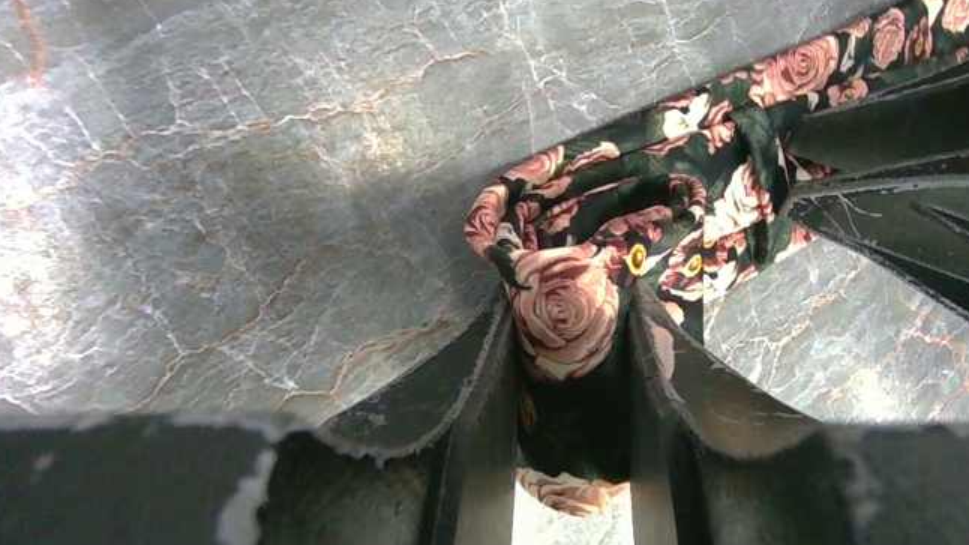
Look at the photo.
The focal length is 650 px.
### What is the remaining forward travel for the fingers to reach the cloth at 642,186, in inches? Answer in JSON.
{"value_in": 1.2}

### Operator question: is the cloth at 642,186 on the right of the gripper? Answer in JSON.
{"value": true}

